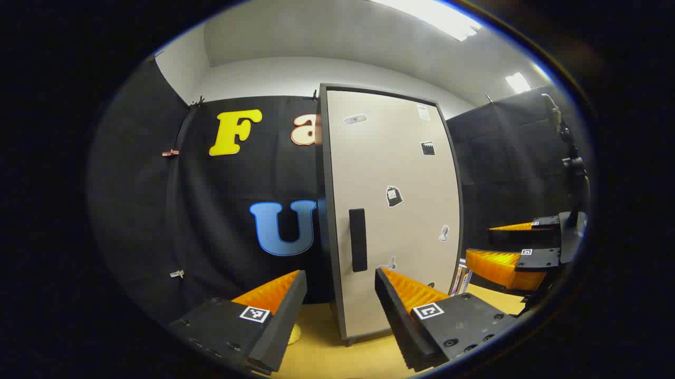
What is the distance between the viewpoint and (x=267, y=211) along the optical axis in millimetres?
741

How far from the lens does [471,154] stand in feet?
3.07

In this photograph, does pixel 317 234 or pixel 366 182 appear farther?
pixel 317 234

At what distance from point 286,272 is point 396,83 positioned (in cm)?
181.9

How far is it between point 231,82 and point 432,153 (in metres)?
1.31

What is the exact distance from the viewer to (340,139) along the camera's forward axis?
0.36 m

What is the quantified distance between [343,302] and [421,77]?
216.0 centimetres

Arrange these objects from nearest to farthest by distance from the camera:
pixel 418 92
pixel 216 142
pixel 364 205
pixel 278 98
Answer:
pixel 364 205 → pixel 216 142 → pixel 278 98 → pixel 418 92

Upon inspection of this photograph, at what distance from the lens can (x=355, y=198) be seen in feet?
1.14

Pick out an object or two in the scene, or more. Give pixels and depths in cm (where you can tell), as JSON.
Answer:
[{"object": "tall beige cabinet door", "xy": [392, 210], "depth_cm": 35.7}, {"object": "light wooden table", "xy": [327, 353]}]

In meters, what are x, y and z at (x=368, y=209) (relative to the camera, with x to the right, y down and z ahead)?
(0.068, 0.041, 0.350)

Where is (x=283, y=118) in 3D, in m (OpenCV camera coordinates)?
(-0.299, -0.476, 0.847)

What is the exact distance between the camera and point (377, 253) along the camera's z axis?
344mm

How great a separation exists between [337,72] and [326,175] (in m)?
1.25

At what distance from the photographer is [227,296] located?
633 millimetres

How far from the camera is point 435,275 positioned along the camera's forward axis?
0.36 meters

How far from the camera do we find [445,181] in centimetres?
38.5

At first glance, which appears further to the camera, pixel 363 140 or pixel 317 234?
pixel 317 234
